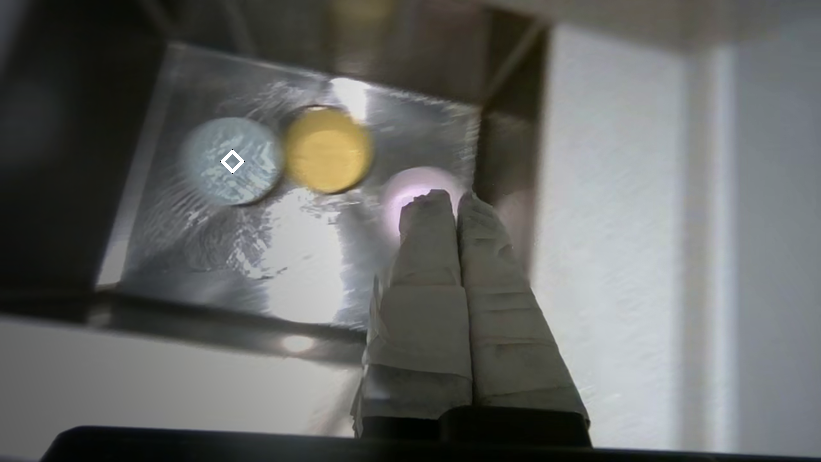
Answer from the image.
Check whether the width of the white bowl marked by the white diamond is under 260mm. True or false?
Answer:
True.
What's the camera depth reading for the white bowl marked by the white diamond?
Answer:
570mm.
